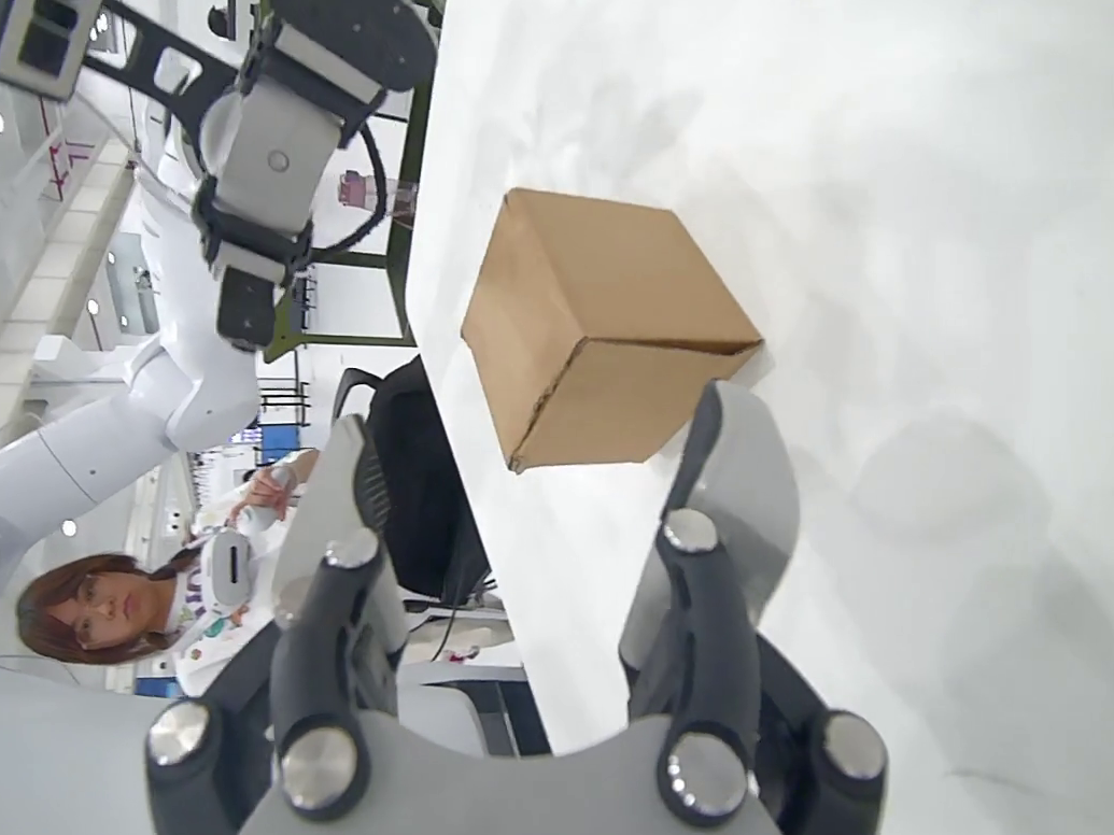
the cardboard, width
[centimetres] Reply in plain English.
The cardboard has a width of 11.0 cm.
